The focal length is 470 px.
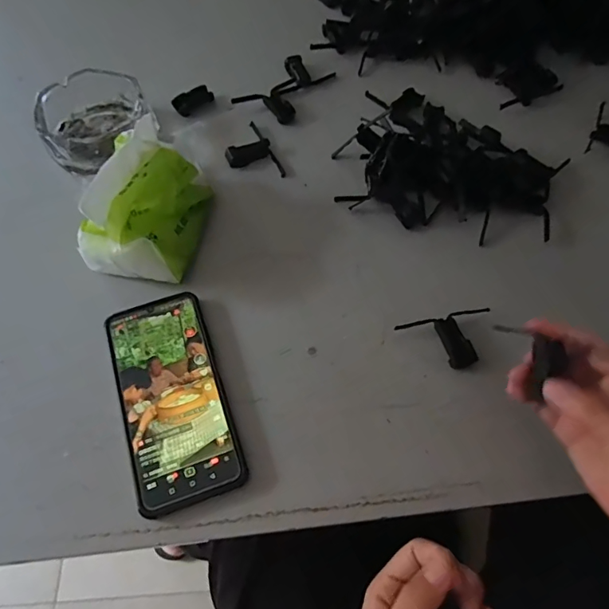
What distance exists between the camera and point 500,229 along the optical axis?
457mm

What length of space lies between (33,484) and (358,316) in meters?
0.29

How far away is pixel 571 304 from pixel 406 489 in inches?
9.28

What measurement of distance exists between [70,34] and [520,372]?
2.450 ft

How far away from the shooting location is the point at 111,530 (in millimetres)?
336

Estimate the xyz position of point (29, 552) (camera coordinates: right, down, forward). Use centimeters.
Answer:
(-19.4, 17.6, 33.2)

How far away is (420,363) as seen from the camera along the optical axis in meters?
0.40

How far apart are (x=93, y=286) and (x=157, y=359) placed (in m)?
0.13

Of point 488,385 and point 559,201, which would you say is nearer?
point 488,385

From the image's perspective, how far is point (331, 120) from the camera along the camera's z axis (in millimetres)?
534

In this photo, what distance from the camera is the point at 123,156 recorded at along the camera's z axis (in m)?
0.39

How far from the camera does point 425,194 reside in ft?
1.53

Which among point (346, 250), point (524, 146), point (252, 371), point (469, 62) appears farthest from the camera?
point (469, 62)

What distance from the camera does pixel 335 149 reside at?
0.51 meters

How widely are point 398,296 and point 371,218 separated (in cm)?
8.7

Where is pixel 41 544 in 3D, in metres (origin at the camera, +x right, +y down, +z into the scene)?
(-0.187, 0.170, 0.334)

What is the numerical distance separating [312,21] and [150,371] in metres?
0.51

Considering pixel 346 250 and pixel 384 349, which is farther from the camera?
pixel 346 250

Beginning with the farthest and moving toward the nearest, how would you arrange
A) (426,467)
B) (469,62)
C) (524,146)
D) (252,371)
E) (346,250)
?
1. (469,62)
2. (524,146)
3. (346,250)
4. (252,371)
5. (426,467)

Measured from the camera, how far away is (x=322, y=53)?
1.943 ft

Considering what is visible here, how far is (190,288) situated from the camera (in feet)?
1.42

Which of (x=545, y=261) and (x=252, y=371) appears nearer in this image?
(x=252, y=371)

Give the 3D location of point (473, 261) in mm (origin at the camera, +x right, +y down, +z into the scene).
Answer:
(162, -42, 451)
